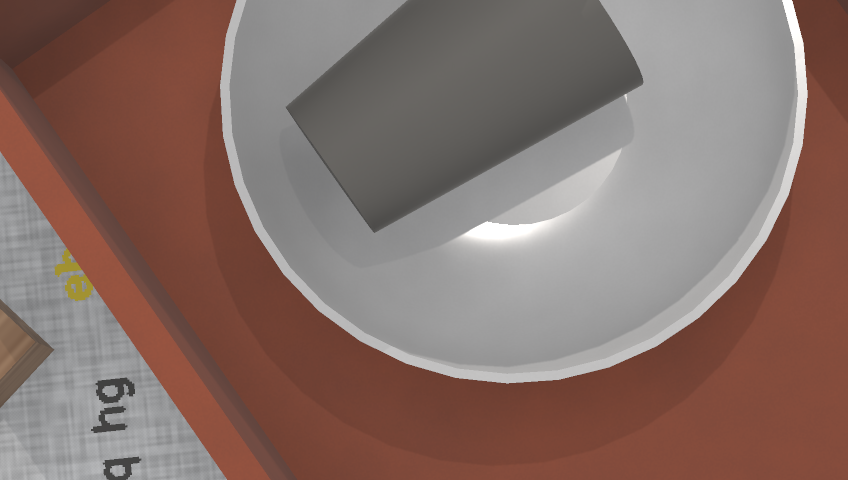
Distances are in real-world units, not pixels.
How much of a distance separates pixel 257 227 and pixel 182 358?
8.1cm

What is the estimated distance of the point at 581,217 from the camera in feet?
3.253

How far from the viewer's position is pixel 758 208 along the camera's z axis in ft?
3.127

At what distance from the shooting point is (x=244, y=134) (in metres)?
0.962

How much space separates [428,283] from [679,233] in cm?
8.4

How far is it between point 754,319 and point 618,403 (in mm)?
53

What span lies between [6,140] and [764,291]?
0.860ft

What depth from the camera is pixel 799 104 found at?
94.4cm

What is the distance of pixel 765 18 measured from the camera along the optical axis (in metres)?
0.962

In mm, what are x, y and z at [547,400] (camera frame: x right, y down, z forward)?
(41, 53, 990)

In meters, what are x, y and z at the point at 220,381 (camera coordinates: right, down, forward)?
(-0.065, 0.045, 0.954)

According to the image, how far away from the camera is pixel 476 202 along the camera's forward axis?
99.4 centimetres

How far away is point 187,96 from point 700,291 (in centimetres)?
18.8

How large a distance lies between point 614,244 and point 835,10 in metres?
0.109

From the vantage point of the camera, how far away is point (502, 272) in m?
0.988

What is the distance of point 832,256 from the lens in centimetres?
99.1

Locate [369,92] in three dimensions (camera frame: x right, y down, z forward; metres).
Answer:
(-0.017, -0.046, 0.938)

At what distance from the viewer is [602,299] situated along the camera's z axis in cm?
97.4
